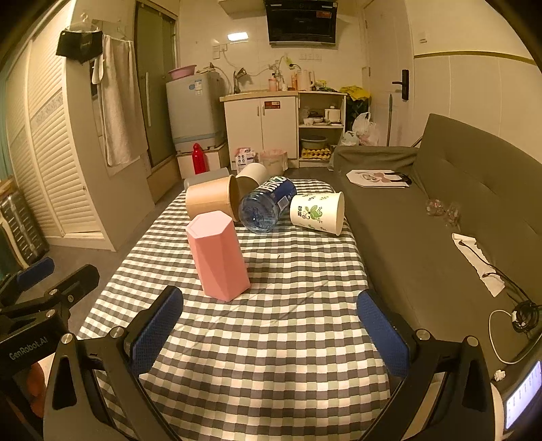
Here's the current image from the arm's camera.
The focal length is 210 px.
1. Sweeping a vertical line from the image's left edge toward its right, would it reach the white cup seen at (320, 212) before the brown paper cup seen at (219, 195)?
no
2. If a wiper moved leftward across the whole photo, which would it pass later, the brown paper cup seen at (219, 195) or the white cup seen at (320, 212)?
the brown paper cup
